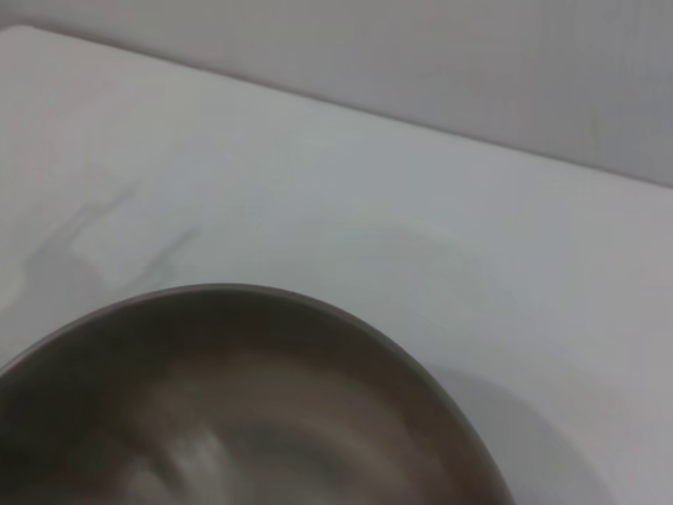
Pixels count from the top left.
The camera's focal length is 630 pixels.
Operator: Is the distance from the camera to pixel (582, 430) greater than the distance to the grey wall seen at (473, 63)? (Y/N)
Write "None" for anything that's not in the picture.
Robot: N
Operator: How far is pixel (82, 116) from where the picture was taken in mm? Reply in plain English.
Robot: 447 mm.
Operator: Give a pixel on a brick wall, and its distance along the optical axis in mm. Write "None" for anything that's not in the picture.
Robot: None
Operator: What is the distance between pixel (253, 40) and pixel (128, 282), measured point to point in mm? Reply in plain English.
Robot: ~184 mm
